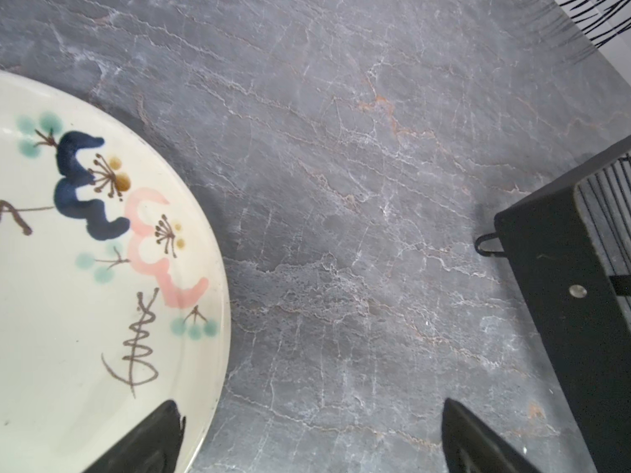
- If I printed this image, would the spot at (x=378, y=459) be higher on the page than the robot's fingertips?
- No
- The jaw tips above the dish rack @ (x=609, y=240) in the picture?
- No
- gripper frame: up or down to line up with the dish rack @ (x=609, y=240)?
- Down
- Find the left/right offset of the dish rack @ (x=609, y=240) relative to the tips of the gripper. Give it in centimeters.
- Right 30.3 centimeters
